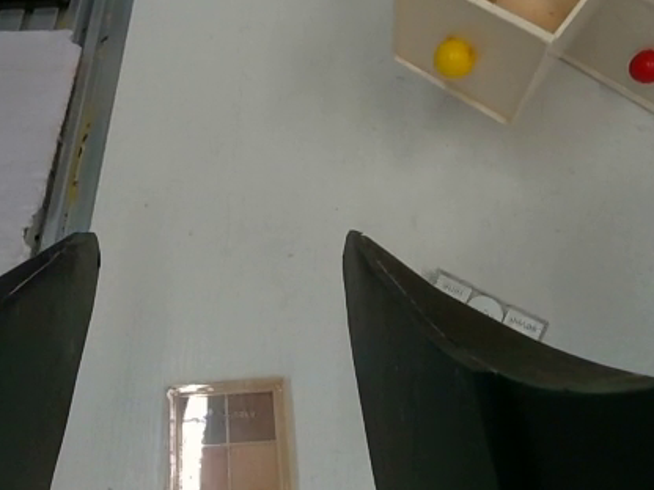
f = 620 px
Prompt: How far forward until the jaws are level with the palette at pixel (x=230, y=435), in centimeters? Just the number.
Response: 2.4

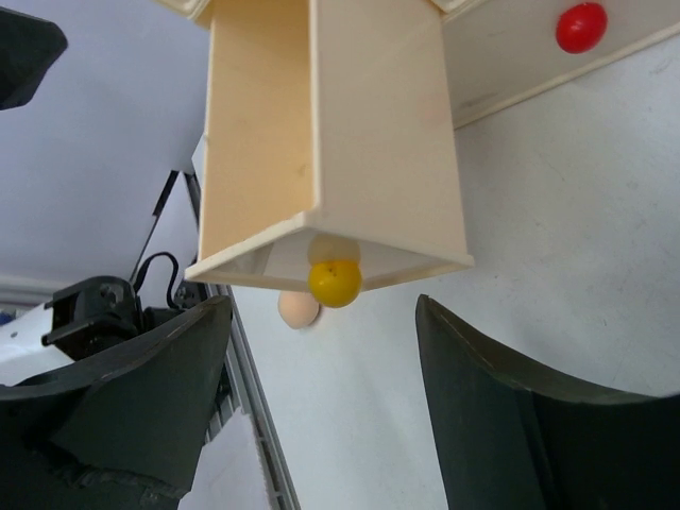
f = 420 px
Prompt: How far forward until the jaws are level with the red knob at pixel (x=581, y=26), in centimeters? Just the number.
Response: 10.2

